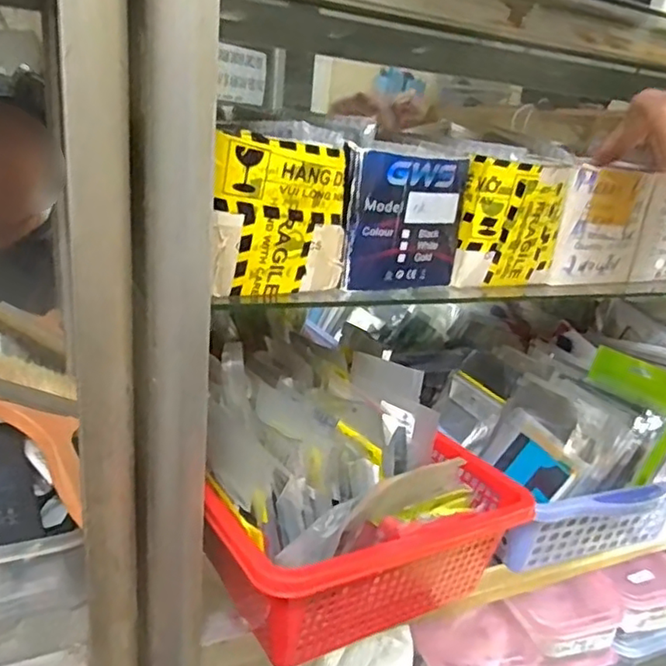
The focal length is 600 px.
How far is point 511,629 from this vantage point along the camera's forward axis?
2.320 feet

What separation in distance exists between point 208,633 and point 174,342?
0.202 meters

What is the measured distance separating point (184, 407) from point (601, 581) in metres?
0.695

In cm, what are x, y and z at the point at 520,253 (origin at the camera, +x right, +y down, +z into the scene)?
(14.0, -6.0, 45.3)

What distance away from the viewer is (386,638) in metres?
0.604

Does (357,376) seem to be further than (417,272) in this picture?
Yes

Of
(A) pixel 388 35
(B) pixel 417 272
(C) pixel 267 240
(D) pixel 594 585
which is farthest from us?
(D) pixel 594 585

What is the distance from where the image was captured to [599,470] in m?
0.493

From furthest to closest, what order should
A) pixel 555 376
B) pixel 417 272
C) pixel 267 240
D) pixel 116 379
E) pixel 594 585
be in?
pixel 594 585 > pixel 555 376 > pixel 417 272 > pixel 267 240 > pixel 116 379

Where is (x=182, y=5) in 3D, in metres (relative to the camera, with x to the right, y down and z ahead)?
(-0.065, -0.141, 0.260)

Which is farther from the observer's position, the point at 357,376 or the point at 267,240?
the point at 357,376

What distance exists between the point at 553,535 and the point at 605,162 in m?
0.293

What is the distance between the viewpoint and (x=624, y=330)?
2.334 feet

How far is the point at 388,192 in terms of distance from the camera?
38.8cm

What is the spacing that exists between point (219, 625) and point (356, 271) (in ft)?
0.820

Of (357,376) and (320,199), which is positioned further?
(357,376)

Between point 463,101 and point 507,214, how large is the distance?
7.404 feet

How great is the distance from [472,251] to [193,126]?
232 mm

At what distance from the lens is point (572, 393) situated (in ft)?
1.705

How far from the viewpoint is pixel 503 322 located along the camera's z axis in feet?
2.530

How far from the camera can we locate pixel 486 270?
44.7 centimetres

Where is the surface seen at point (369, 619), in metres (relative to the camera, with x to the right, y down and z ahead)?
(0.023, 0.183, 0.386)

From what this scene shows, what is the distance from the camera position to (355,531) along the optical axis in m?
0.364
